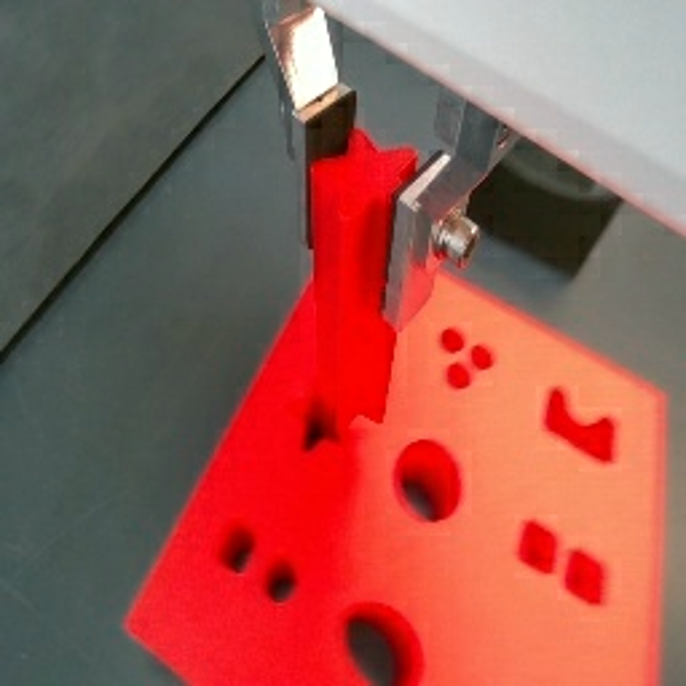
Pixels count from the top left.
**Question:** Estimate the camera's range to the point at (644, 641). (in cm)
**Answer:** 20.3

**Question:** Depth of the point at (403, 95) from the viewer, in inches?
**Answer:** 18.4

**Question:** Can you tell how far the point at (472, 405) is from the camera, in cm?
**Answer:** 25.1

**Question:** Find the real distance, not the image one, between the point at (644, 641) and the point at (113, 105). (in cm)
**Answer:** 45.8

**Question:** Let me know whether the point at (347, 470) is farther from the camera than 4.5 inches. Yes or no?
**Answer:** Yes

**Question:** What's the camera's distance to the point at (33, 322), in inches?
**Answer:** 12.2

